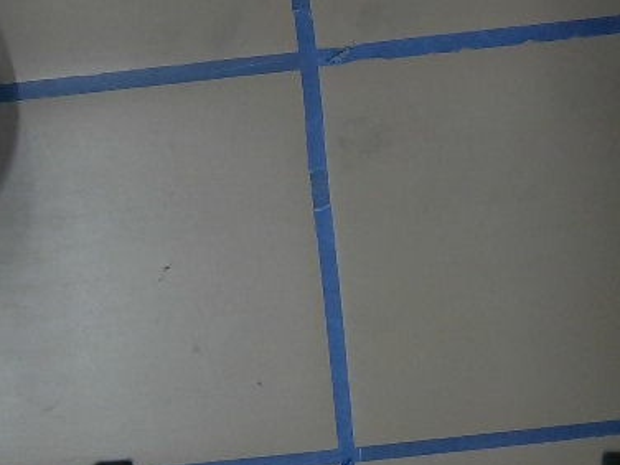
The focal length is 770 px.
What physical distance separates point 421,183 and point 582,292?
11.6cm

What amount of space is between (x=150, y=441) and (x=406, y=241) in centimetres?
19.7

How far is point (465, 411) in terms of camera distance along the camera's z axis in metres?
0.470

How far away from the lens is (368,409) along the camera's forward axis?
46.9cm

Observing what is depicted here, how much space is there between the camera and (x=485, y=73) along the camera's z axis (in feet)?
1.384

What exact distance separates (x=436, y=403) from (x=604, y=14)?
0.244 m

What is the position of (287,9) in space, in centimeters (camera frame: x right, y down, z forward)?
(-1.2, -12.2, 41.2)

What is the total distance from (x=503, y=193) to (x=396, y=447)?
168mm

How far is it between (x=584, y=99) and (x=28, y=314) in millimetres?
342

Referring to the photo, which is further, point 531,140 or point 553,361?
point 553,361

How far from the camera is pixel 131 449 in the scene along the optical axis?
47.4cm

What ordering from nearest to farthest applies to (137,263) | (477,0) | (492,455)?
(477,0), (137,263), (492,455)

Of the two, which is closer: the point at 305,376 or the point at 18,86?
the point at 18,86

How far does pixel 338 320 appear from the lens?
1.494ft

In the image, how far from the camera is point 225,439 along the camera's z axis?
47.3 cm

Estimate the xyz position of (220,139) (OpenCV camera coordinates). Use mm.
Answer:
(-51, -52, 429)

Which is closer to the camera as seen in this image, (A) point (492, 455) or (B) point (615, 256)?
(B) point (615, 256)

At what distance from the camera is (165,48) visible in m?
0.417

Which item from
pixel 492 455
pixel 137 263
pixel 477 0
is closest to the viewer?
pixel 477 0

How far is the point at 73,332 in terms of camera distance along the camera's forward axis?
45.5cm

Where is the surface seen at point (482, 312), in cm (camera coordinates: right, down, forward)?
(10.2, 4.7, 45.5)

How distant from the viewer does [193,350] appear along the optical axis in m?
0.459

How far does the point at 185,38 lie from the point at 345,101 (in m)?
0.094
